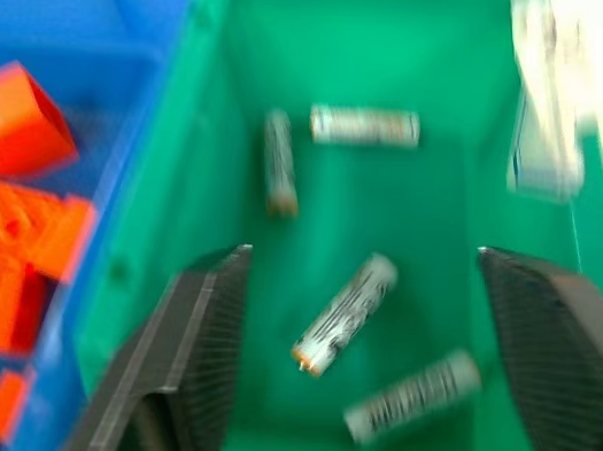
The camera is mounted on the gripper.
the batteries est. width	17 mm
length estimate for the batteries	64 mm
